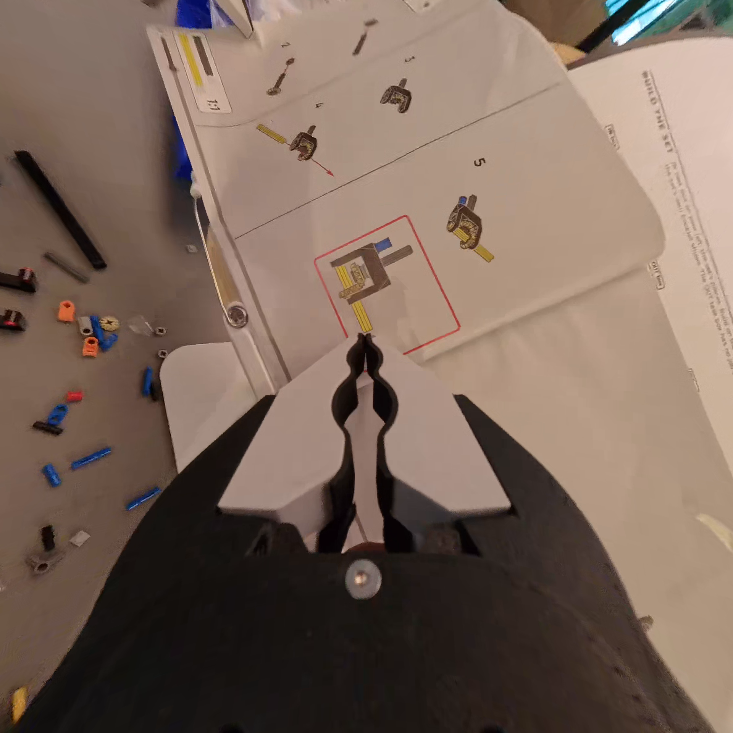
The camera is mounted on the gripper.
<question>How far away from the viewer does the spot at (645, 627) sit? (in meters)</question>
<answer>0.162 meters or so.</answer>
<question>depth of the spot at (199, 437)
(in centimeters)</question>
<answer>Depth: 28.7 centimeters.</answer>
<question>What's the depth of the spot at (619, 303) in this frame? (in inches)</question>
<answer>Close to 6.1 inches.</answer>
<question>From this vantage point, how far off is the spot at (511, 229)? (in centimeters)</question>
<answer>Close to 15.2 centimeters.</answer>
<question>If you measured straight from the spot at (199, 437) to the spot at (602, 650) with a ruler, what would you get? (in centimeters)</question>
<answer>Around 31.0 centimeters, point to point.</answer>
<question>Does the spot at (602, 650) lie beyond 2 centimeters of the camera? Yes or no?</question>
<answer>yes</answer>
